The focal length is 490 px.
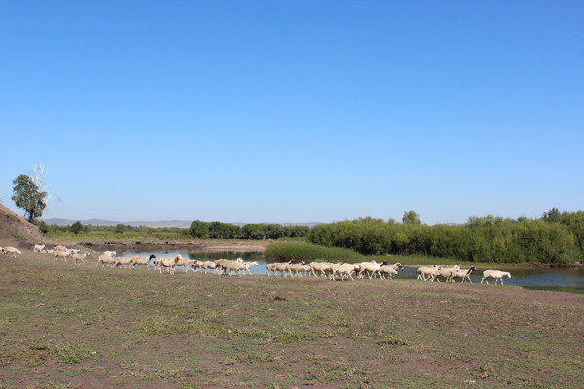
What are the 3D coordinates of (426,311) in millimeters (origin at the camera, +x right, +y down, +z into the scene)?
(4202, 3656, 15359)

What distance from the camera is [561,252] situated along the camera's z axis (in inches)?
2274

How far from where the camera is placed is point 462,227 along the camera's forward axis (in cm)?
6388

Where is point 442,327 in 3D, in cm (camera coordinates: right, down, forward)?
(401, 354, 1312)

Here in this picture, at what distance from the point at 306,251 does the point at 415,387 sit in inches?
2196

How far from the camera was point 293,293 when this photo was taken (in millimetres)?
18469

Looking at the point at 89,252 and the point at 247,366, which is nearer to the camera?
the point at 247,366

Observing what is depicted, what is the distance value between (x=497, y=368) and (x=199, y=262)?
2370 centimetres

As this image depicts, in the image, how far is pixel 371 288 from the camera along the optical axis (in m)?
21.4

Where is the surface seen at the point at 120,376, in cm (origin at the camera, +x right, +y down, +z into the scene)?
(-290, 308, 831)

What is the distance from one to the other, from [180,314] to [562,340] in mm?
9688

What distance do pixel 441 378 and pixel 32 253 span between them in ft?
127

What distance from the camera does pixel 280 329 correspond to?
12.0 meters

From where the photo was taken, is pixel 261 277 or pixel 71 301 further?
pixel 261 277

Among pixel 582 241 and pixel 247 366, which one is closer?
pixel 247 366

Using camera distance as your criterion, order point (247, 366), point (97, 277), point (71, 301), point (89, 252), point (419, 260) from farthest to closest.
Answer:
point (419, 260) → point (89, 252) → point (97, 277) → point (71, 301) → point (247, 366)

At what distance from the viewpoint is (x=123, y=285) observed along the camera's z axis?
19062mm

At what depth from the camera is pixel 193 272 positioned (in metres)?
29.5

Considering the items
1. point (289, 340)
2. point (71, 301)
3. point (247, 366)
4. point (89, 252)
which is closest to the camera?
point (247, 366)

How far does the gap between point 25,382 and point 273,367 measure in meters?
4.07

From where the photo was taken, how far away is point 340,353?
33.2 feet

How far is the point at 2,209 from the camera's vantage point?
5431 cm

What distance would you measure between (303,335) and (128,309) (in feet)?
18.0
